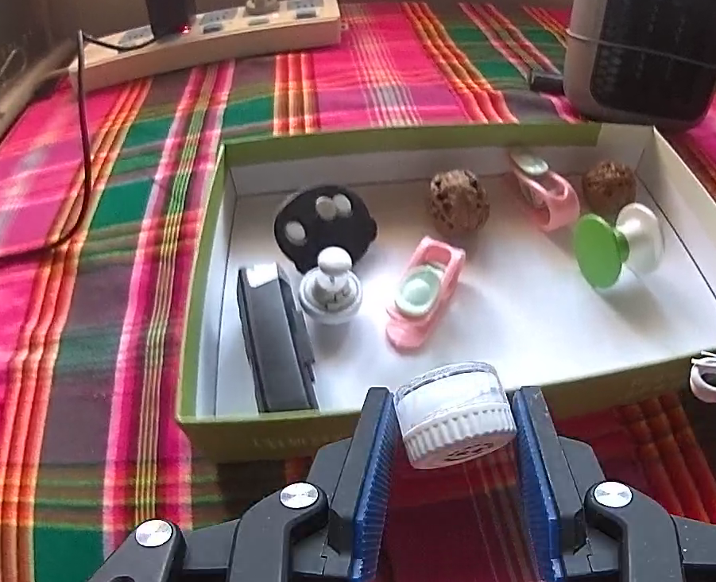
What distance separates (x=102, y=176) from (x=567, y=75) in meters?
0.316

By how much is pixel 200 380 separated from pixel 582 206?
203 mm

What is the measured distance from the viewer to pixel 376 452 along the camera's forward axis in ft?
0.320

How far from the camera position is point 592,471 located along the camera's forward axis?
8.0cm

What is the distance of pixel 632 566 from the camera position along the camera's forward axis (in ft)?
0.181

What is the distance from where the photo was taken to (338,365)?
0.190 metres

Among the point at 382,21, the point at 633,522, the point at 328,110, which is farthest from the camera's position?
the point at 382,21

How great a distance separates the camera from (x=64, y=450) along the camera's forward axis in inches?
6.73

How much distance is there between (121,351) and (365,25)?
0.363 meters

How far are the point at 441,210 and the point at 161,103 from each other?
9.88 inches

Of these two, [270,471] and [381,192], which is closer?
[270,471]

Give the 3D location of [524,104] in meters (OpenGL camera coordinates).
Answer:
(0.112, 0.131, -0.310)

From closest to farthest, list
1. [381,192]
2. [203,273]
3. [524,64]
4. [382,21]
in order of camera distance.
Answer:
[203,273]
[381,192]
[524,64]
[382,21]

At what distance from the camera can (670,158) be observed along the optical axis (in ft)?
0.724

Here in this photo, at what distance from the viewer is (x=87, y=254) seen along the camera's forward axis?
238mm

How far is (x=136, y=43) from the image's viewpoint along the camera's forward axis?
0.370 meters

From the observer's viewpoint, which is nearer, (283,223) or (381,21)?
(283,223)

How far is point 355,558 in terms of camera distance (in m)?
0.073

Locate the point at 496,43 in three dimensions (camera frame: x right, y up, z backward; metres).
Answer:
(0.117, 0.225, -0.390)

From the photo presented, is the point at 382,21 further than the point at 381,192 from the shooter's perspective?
Yes

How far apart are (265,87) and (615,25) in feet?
0.807

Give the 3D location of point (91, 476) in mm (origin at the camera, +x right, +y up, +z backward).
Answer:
(-109, -72, -165)

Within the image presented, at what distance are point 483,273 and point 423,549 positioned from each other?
12.2 cm
